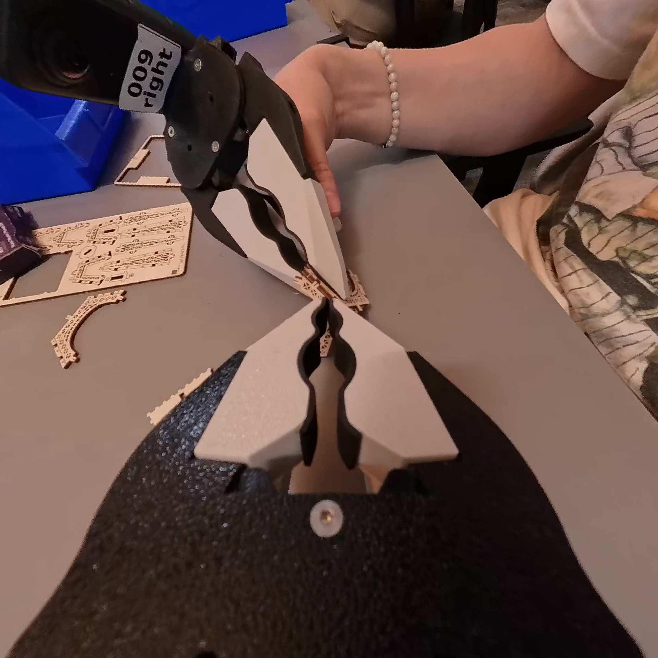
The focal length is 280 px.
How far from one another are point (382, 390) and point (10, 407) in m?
0.259

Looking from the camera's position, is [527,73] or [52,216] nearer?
[527,73]

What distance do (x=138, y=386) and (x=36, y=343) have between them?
0.332ft

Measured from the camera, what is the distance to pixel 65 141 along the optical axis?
24.9cm

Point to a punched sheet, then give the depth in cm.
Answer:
[107,249], 24.9 cm

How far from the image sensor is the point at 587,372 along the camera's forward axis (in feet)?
0.541

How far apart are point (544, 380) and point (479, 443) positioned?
0.134 meters

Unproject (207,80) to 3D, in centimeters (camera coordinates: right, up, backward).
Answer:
(-6.7, 13.6, -15.1)

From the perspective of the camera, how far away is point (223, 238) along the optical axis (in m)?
0.176

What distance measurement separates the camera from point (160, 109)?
0.169m

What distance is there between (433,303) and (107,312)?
25.1cm

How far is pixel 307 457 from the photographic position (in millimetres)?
145

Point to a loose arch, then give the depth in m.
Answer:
[75, 321], 0.214 m

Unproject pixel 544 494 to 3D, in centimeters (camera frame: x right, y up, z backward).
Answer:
(4.5, -3.4, -5.8)

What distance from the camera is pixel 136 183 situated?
0.292 m

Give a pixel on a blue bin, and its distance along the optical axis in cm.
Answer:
[46, 142], 24.7 cm

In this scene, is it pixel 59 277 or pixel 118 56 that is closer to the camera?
pixel 118 56

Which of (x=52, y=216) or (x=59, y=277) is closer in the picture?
(x=59, y=277)

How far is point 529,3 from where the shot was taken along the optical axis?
2234 mm

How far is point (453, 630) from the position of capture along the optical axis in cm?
3.8
